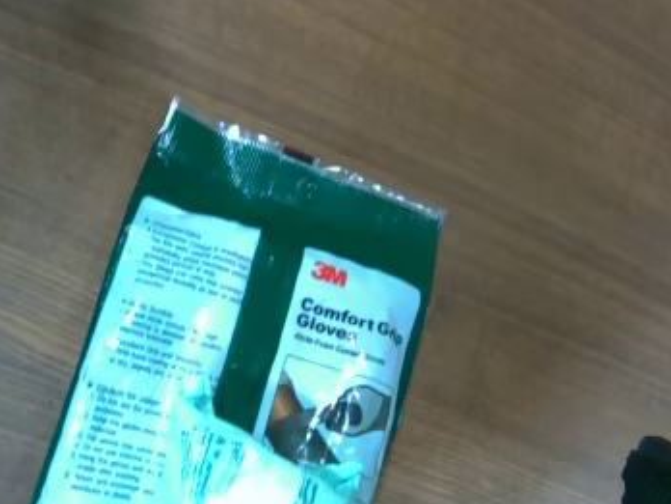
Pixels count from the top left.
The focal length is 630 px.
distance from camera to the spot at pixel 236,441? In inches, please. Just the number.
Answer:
9.4
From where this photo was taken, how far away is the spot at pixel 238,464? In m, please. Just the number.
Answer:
0.237
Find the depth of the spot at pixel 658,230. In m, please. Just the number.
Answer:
0.356
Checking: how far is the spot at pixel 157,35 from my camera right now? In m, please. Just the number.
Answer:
0.282
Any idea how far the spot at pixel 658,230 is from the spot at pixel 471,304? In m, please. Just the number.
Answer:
0.131
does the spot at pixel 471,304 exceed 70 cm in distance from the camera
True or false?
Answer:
False
